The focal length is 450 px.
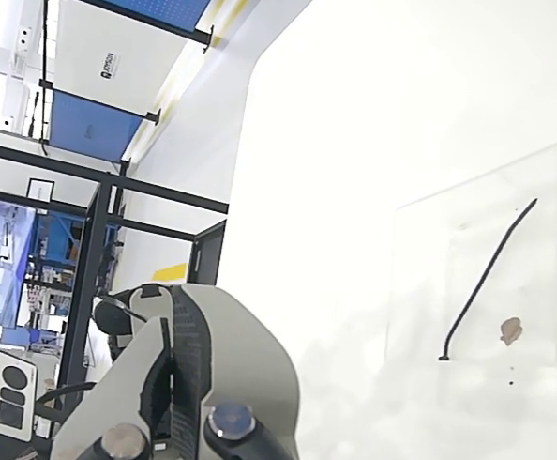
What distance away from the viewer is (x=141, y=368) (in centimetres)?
10.4

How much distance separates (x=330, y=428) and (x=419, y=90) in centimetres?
26.2

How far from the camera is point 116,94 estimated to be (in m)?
3.66

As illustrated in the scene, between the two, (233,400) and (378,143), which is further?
(378,143)

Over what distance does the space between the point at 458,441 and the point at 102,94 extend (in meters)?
3.93

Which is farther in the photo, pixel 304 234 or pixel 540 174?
pixel 304 234

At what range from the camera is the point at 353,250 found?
379 millimetres

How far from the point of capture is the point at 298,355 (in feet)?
1.33

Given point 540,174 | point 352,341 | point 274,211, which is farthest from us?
point 274,211

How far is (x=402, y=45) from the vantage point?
394 mm

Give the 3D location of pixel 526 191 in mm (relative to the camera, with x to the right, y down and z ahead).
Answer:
(130, -16, 267)

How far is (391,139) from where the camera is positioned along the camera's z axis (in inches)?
14.81

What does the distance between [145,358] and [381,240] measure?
270 mm

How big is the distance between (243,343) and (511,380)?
19.5 cm

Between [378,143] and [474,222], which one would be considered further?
[378,143]

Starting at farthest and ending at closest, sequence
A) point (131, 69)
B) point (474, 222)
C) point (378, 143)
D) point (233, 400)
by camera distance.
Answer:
1. point (131, 69)
2. point (378, 143)
3. point (474, 222)
4. point (233, 400)

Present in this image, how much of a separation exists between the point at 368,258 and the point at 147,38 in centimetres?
316.5

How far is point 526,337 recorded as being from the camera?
24.1 centimetres

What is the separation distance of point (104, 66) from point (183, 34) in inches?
32.02

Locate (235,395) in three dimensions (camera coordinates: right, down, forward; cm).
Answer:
(-0.9, 3.6, 9.1)

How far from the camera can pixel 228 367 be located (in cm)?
9.4

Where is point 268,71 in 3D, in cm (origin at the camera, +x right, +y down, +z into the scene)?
(-1.5, -19.9, 63.3)

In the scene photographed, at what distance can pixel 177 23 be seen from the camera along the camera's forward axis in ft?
9.37
